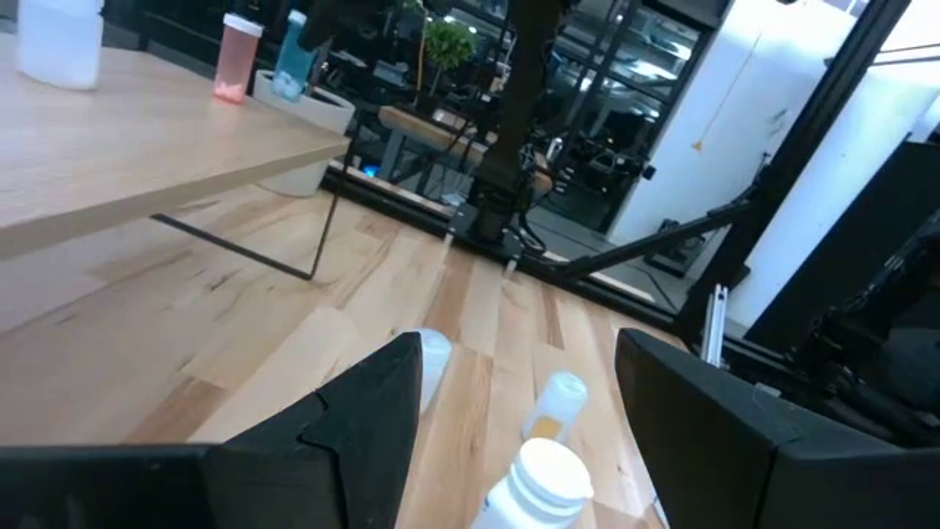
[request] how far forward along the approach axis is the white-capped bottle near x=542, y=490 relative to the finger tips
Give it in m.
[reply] 0.080 m ahead.
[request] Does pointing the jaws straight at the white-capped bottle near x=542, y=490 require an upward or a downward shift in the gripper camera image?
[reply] Down, in the image.
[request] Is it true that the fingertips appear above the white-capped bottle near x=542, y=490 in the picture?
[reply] Yes.
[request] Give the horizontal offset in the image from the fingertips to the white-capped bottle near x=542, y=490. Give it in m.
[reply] It comes to 0.022 m to the right.
